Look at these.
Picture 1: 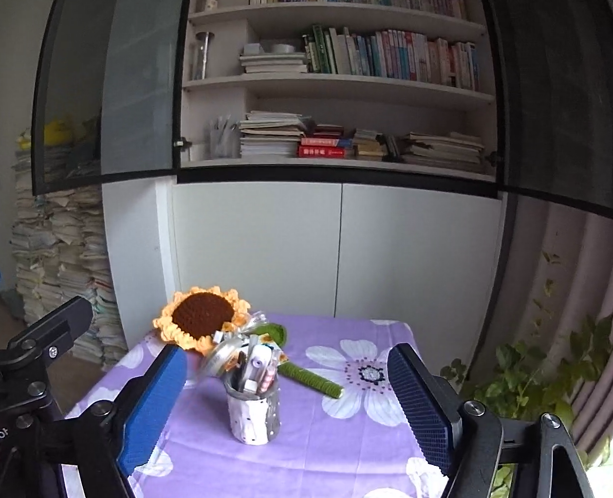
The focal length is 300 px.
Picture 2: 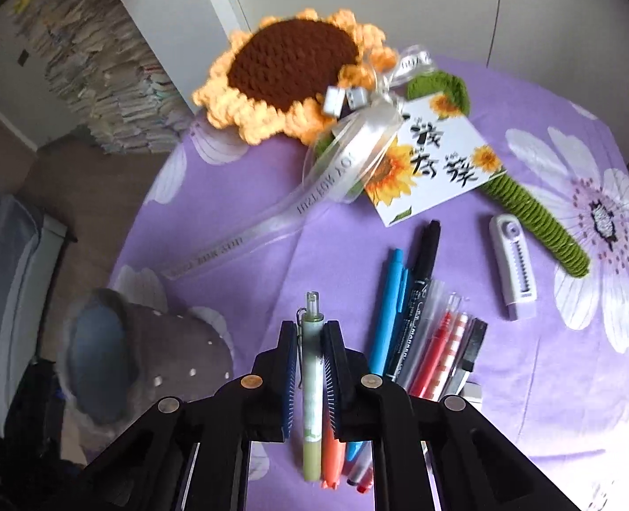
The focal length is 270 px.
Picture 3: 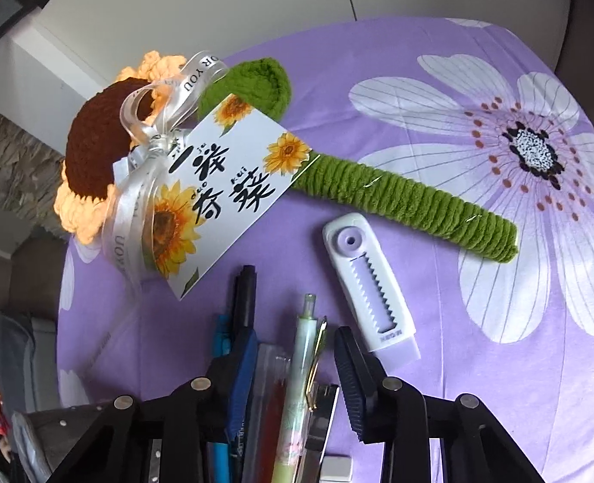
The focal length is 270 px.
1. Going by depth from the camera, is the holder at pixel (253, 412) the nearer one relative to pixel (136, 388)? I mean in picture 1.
no
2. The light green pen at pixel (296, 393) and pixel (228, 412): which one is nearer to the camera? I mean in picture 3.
pixel (228, 412)
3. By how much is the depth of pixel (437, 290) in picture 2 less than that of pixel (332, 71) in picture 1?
70.2 centimeters
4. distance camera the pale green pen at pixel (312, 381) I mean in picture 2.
11.9 centimeters
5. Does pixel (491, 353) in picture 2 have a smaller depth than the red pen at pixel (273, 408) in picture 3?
no
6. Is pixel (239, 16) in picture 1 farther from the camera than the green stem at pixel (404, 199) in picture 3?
yes
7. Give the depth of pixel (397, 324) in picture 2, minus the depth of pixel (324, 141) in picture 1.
-65.1 centimeters
